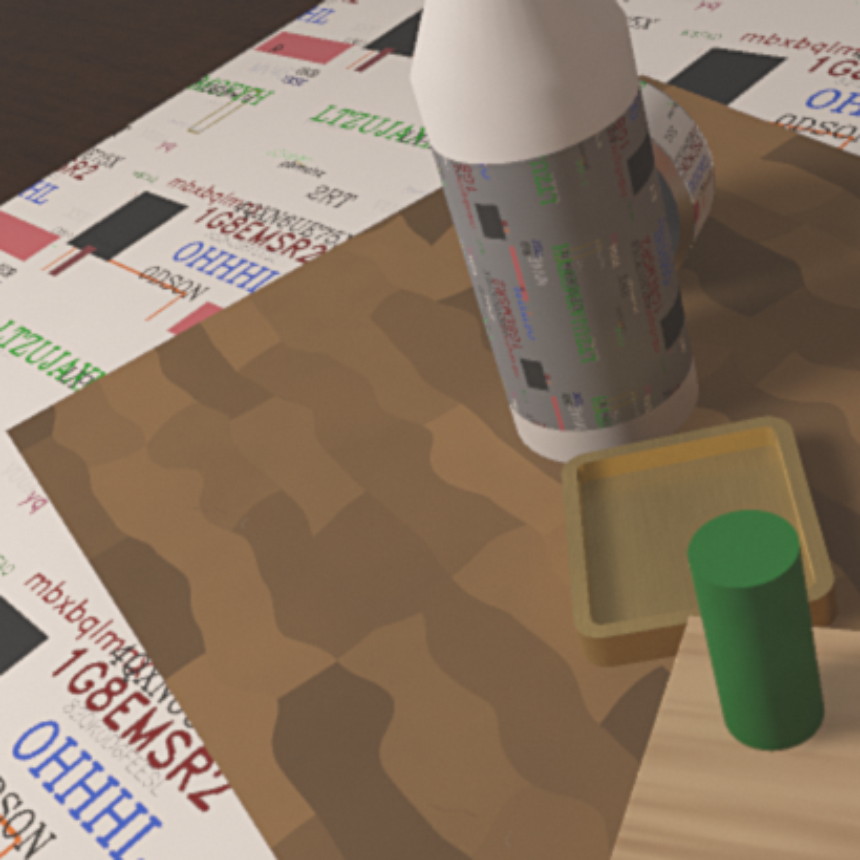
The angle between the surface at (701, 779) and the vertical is 90 degrees.
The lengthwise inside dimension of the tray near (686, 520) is 2.9 in.
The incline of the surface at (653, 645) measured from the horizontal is 90 degrees.
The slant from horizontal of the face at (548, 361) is 90 degrees.
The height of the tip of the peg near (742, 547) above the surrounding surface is 2.0 in.
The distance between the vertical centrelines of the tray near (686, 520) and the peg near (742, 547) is 4.6 in.
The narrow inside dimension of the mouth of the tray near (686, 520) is 2.6 in.
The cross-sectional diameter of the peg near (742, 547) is 0.9 in.
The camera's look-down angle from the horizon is 36 degrees.
